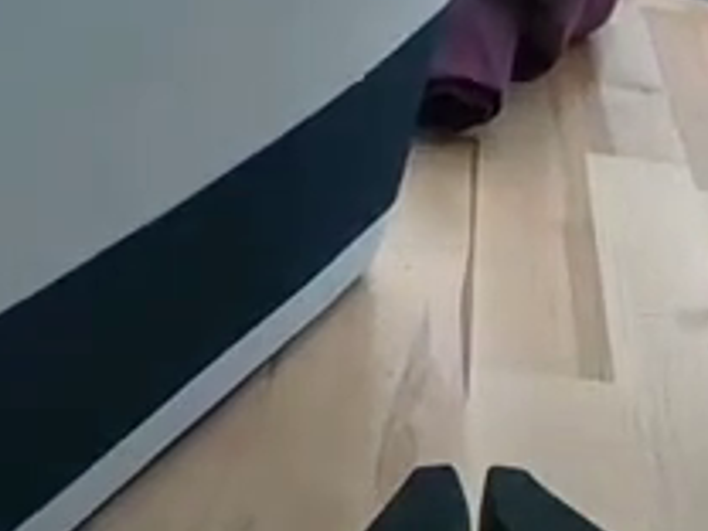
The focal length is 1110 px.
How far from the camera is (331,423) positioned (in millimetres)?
305

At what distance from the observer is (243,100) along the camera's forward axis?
0.226 meters

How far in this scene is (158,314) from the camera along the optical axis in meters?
0.236

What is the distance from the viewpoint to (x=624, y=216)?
0.423 meters

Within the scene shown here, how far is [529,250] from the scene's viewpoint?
394 millimetres

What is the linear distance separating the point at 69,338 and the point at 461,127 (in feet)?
0.942

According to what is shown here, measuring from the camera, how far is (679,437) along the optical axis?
12.40 inches

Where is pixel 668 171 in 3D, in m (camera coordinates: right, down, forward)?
(0.131, -0.038, 0.458)

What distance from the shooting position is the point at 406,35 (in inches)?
11.51

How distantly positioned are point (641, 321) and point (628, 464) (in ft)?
0.239

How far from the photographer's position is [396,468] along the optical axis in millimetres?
293

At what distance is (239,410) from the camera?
30.7 centimetres

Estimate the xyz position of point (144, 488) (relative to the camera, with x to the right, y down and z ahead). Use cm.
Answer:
(-5.3, 5.7, 27.8)

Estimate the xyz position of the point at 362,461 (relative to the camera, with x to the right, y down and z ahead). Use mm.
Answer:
(3, 53, 294)

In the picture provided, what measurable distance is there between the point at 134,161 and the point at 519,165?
27.0 centimetres

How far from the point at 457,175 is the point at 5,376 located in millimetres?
269
